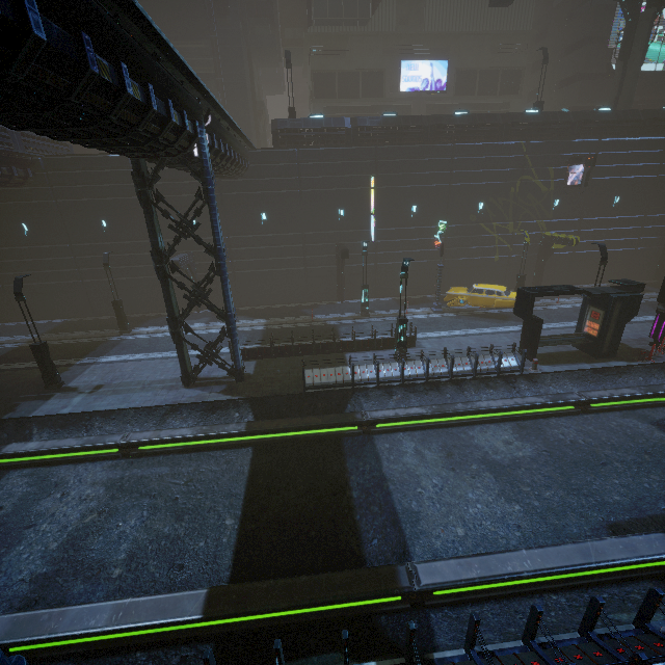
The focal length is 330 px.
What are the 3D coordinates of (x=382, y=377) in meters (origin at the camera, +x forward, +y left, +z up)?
(16.11, -2.44, -2.19)

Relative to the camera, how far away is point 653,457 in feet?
41.0

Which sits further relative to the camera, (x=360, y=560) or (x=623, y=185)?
(x=623, y=185)

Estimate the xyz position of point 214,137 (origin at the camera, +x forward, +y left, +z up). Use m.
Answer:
(14.26, 5.06, 8.35)

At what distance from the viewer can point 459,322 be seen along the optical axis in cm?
2328

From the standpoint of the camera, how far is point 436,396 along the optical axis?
1598cm

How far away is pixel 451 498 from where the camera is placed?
11.2 m

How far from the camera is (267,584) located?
823cm

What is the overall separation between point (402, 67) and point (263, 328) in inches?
1313

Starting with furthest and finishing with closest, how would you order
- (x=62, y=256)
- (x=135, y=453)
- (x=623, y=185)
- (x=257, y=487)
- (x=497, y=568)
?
(x=623, y=185), (x=62, y=256), (x=135, y=453), (x=257, y=487), (x=497, y=568)

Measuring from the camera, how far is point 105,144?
9.52 m

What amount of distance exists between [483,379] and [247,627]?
44.3ft

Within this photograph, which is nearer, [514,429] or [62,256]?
[514,429]

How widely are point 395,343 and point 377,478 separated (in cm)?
907

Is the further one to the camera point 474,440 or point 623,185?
point 623,185

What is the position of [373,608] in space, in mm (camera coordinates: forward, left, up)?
(8125, -1003, -6741)

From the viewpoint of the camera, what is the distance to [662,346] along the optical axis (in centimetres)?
1784

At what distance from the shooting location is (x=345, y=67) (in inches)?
1401

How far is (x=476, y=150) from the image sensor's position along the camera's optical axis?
2589 centimetres

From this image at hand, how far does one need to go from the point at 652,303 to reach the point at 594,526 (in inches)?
934

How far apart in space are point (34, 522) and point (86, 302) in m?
21.5

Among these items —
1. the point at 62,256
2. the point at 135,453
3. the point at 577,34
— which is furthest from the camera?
the point at 577,34

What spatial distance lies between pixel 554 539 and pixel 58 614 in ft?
42.9
